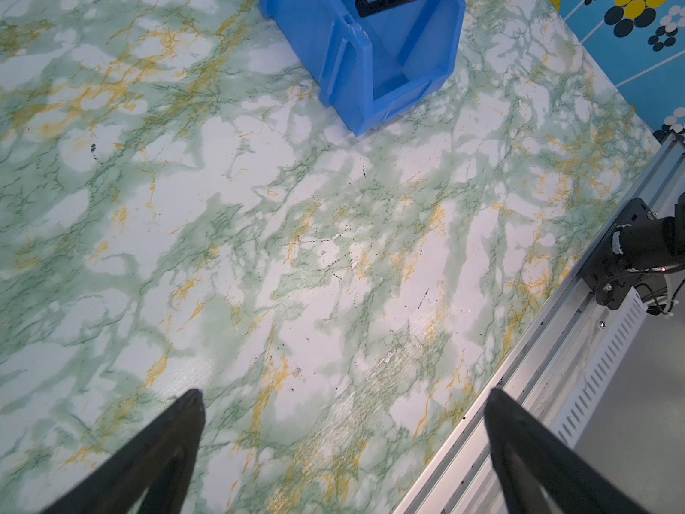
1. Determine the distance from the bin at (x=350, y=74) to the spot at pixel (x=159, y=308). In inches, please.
11.4 in
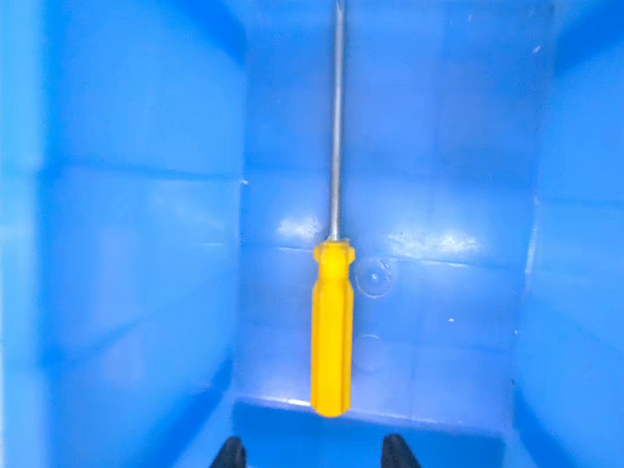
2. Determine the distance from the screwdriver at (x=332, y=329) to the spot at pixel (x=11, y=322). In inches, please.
4.4 in
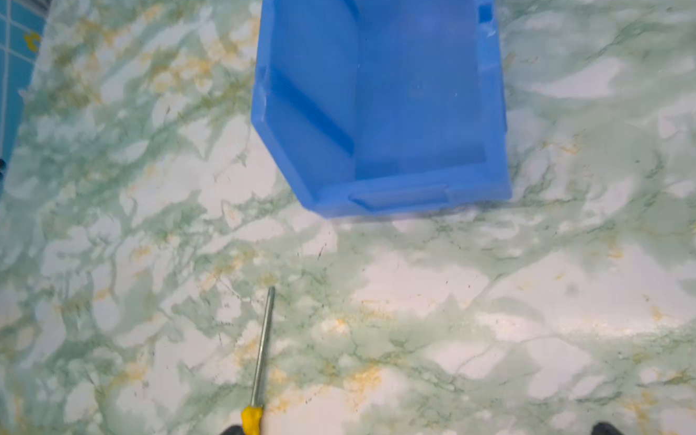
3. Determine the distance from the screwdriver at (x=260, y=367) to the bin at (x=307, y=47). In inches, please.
9.8 in
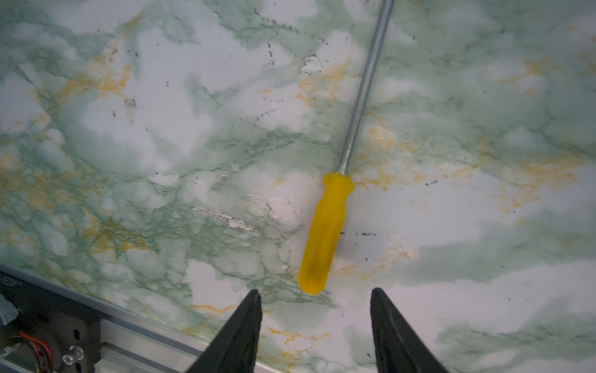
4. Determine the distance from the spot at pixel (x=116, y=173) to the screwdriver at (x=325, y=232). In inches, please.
6.2 in
